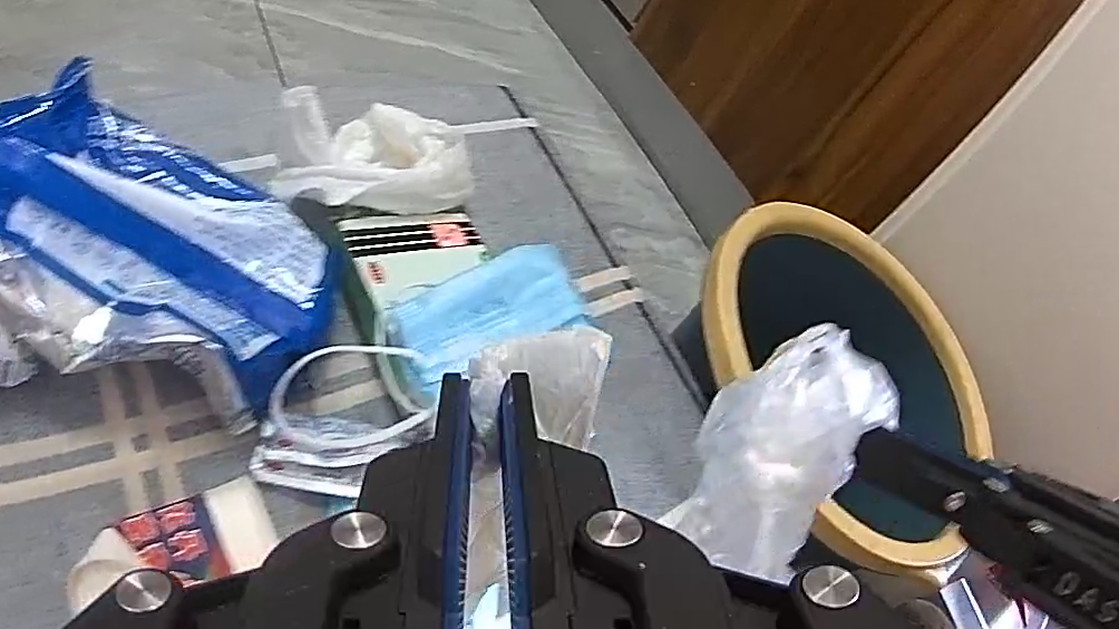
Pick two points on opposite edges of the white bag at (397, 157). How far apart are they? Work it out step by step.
Real size ≈ 8.7 cm
Endpoints: (287, 141), (469, 168)
Size in the image = √((469 − 287)² + (168 − 141)²) = 184 px
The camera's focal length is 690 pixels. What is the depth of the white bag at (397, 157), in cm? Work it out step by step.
Depth = focal length × real size ÷ size in the image = 690 × 8.7 ÷ 184 = 32.6 cm
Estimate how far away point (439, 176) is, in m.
0.316
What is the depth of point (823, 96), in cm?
63.1
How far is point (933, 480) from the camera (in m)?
0.161
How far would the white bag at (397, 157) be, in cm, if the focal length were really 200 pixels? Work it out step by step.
Depth = focal length × real size ÷ size in the image = 200 × 8.7 ÷ 184 = 9.5 cm
